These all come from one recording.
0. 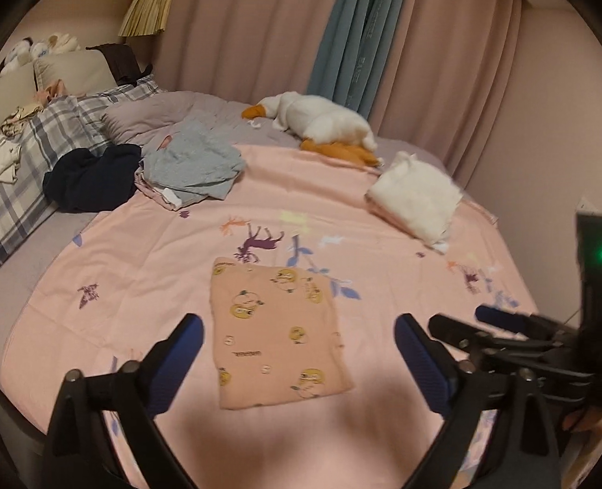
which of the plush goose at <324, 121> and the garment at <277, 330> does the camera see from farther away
The plush goose.
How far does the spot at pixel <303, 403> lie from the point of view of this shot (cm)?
About 25.9 cm.
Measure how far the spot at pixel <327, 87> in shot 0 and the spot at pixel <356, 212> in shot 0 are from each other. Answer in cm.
About 89.3 cm.
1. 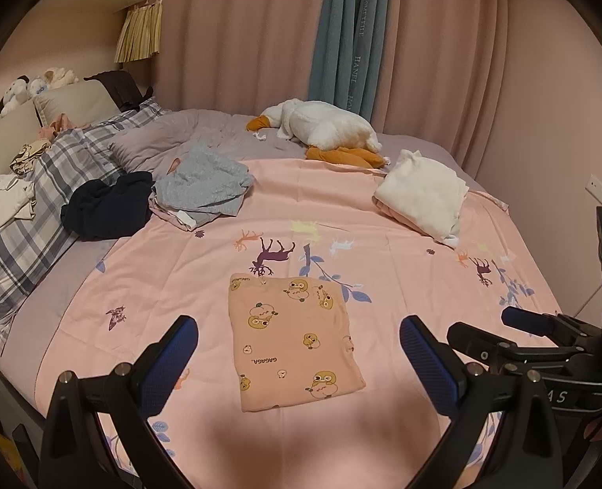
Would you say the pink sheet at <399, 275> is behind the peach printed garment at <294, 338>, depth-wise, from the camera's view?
Yes.
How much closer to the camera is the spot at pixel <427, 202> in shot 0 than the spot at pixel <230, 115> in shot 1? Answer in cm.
55.1 cm.
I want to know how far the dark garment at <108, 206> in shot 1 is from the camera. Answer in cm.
About 46.6 cm.
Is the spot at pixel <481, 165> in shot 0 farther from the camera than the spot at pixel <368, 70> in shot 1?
Yes.
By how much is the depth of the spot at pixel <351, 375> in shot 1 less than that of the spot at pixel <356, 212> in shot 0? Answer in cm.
35.8 cm.
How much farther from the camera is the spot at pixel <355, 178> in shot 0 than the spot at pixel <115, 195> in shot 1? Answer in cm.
22.1 cm.
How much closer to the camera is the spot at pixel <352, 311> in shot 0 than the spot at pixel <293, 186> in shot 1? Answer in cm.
28.4 cm.
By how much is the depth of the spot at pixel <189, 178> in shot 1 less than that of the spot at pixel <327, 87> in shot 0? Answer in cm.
52.0 cm.
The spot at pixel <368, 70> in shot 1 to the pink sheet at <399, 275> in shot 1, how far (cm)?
About 116.1 cm.
